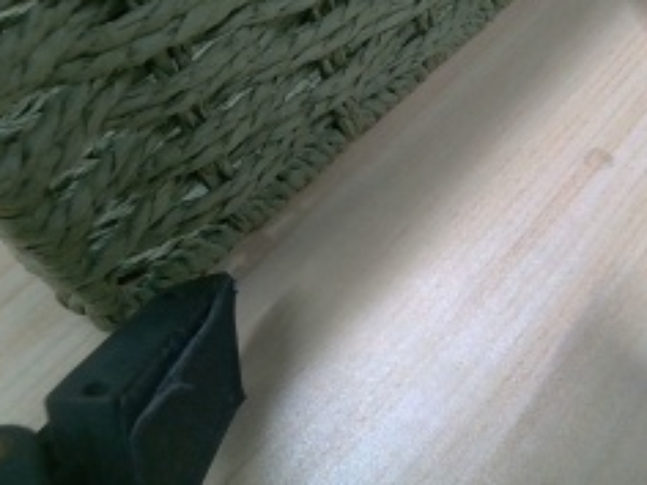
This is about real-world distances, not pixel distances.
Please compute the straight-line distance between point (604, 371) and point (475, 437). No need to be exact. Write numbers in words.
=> three centimetres
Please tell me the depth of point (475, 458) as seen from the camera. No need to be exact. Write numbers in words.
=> ten centimetres
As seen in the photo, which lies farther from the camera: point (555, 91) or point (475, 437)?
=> point (555, 91)
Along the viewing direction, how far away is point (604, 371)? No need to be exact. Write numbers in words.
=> ten centimetres
